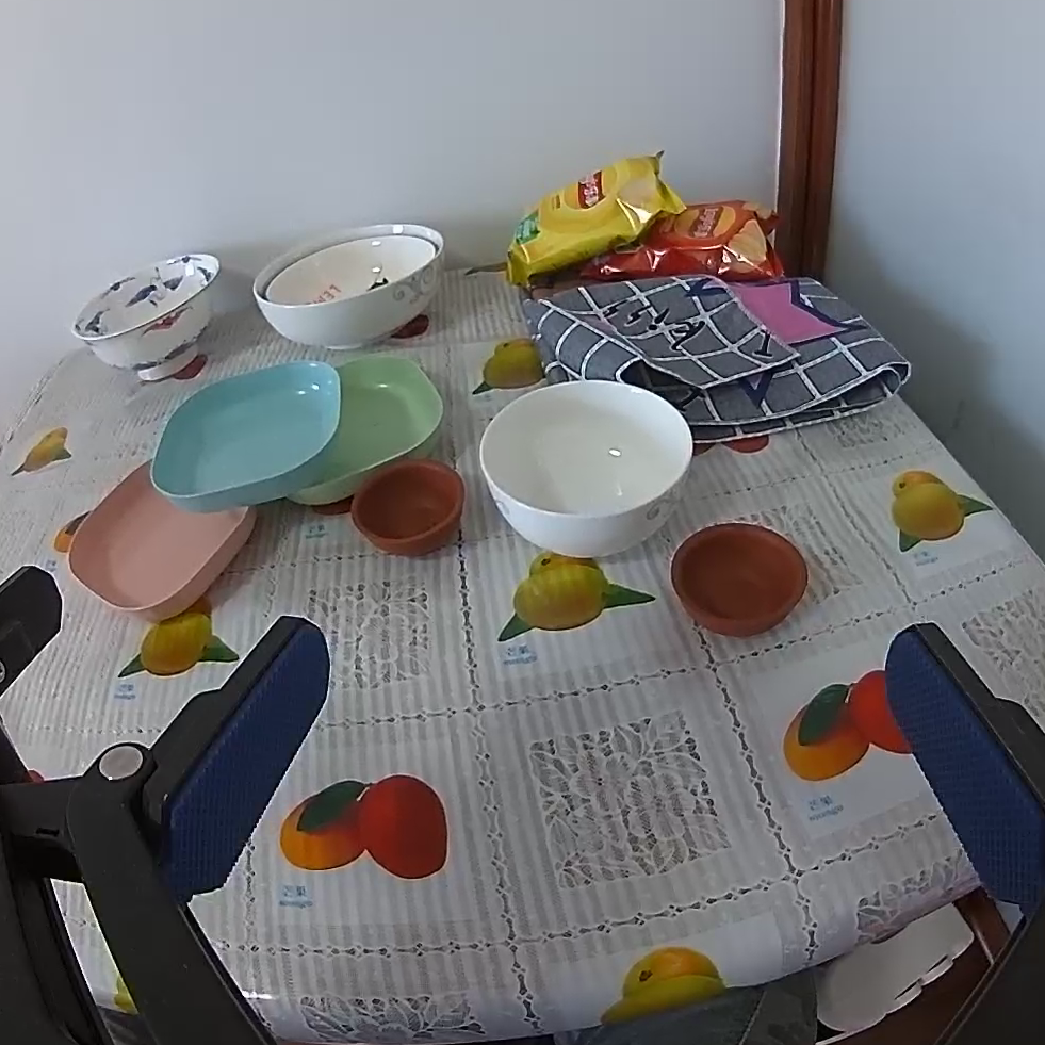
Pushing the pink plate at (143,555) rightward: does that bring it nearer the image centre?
Yes

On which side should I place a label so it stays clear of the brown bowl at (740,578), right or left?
Left

